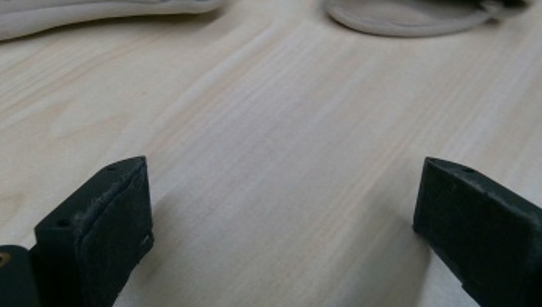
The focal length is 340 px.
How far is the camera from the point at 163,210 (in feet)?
0.34

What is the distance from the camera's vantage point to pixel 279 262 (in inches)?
3.90

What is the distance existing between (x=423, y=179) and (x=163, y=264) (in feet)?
0.25

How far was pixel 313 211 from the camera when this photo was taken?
107mm

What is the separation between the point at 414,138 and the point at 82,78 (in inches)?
4.98

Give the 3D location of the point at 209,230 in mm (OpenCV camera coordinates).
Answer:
(-19, 24, 102)

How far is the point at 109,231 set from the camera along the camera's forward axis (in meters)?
0.07

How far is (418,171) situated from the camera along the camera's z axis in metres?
0.12

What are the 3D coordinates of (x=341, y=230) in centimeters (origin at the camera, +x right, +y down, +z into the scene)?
(2.2, 2.4, 10.5)

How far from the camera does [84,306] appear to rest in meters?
0.06

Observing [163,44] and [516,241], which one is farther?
[163,44]

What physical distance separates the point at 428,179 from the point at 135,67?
0.365 ft

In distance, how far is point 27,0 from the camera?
0.13 m

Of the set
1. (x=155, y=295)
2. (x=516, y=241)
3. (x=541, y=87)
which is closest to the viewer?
(x=516, y=241)

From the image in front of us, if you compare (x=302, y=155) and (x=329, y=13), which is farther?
(x=329, y=13)

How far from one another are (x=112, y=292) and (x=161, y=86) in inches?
3.21

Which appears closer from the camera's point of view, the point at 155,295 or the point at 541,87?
the point at 155,295

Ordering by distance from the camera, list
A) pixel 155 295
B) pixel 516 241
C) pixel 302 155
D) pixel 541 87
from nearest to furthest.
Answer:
1. pixel 516 241
2. pixel 155 295
3. pixel 302 155
4. pixel 541 87

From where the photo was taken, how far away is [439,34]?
14.9 cm

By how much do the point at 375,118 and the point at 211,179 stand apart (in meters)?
0.06

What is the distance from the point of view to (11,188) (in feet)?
0.34

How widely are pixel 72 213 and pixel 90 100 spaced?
7.6 centimetres

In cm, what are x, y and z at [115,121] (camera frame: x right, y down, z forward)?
(-5.6, -1.1, 11.9)
